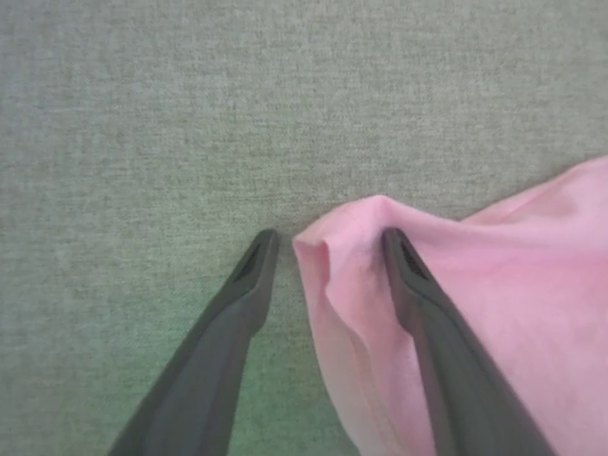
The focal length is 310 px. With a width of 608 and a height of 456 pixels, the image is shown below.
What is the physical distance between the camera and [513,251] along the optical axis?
0.317 feet

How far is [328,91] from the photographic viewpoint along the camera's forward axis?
0.099m

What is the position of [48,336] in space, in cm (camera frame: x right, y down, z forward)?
(-7.9, 3.4, 9.7)

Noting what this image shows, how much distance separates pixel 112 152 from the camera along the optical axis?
97 millimetres

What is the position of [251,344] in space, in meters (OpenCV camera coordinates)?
(-0.016, 0.036, 0.098)

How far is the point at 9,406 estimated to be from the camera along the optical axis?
0.322ft

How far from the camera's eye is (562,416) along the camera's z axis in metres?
0.097

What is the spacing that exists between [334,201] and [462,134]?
4.9 cm

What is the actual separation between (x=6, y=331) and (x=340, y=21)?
14.6cm

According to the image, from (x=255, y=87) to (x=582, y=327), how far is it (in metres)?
0.136

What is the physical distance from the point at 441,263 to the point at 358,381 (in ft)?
0.150

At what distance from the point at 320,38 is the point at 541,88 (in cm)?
7.9

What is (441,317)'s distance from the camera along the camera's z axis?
0.069m

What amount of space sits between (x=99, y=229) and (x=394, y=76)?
10.6 centimetres

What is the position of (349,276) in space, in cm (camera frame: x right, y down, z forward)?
(1.4, 1.5, 9.6)

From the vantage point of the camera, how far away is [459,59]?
0.100 m

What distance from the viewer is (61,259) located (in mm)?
97

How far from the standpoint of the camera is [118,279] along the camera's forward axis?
9.7 cm
